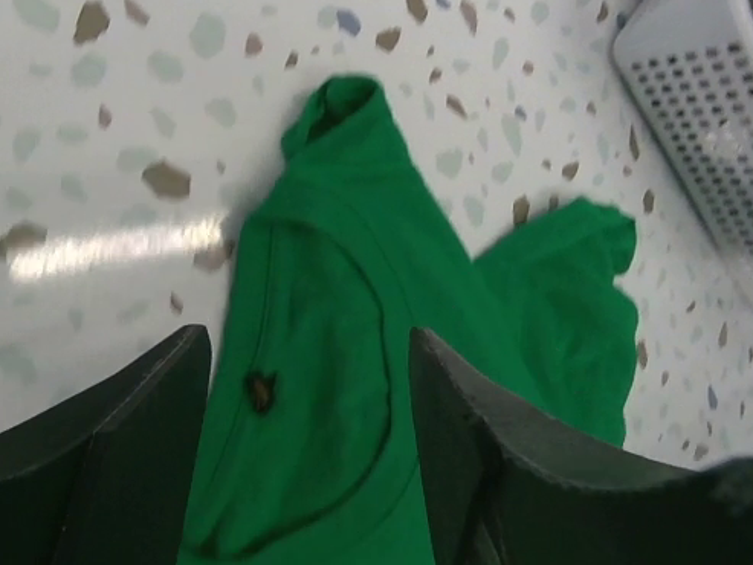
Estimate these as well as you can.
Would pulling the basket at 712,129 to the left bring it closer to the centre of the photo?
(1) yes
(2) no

(1) yes

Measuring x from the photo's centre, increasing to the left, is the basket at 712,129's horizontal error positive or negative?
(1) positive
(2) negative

(2) negative

